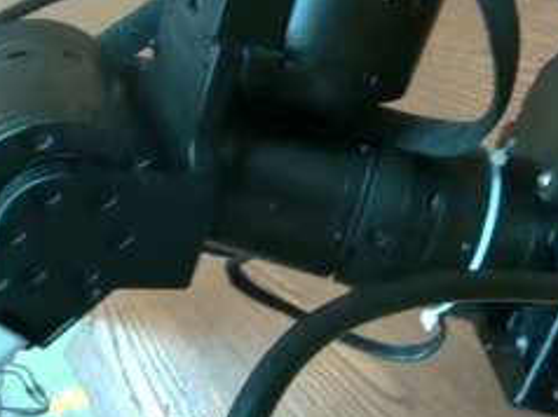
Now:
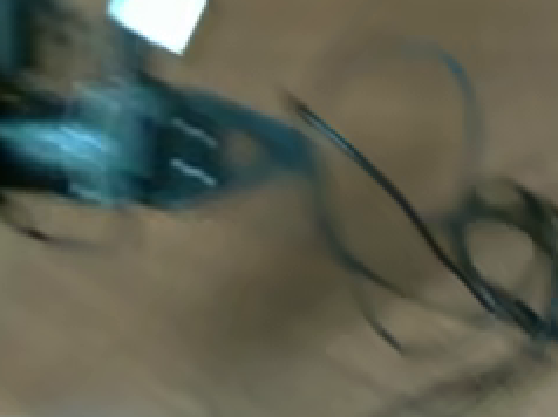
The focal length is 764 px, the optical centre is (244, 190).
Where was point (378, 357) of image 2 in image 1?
out of view
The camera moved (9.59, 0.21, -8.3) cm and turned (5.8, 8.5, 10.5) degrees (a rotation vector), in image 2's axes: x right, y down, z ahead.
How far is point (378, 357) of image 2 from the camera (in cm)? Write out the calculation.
In image 1: out of view, so can't triangulate
Depth by eye ~ 57.9 cm
